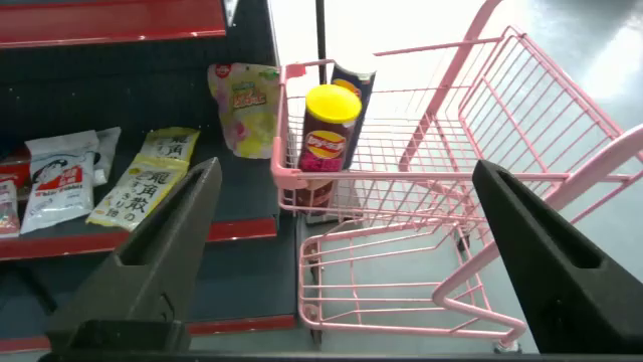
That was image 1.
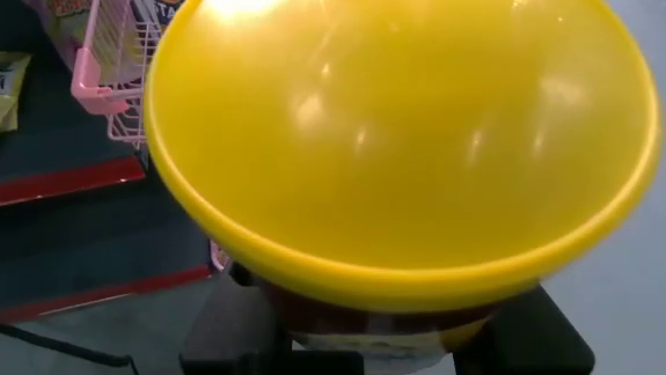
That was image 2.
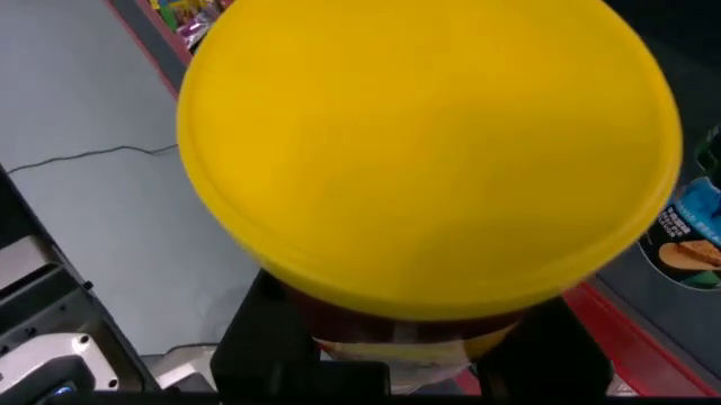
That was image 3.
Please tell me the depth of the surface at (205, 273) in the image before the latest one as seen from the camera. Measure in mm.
Approximately 962 mm
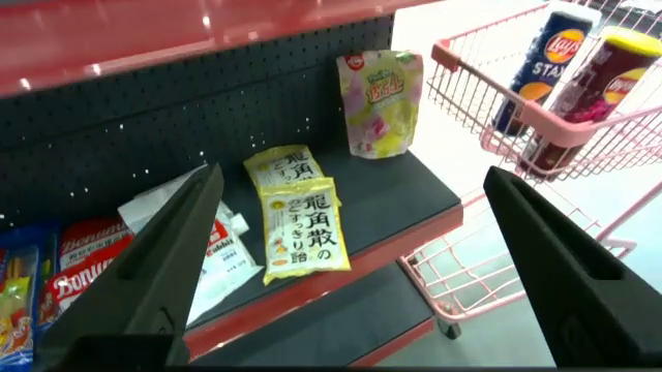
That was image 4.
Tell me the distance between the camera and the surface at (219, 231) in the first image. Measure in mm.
Approximately 665 mm
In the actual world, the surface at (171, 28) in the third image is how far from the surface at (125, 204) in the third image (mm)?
Approximately 651 mm
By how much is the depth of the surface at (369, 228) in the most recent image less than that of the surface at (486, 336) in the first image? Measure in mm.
294 mm
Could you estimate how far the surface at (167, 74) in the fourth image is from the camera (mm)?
Approximately 508 mm
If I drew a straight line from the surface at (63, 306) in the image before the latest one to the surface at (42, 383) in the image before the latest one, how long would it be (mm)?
Approximately 78 mm
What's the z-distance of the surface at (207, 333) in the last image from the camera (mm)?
Approximately 466 mm
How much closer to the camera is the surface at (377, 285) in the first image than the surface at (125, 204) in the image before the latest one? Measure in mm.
257 mm
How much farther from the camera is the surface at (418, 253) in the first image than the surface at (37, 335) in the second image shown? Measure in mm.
228 mm
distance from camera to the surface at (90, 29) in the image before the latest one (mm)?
Approximately 1737 mm
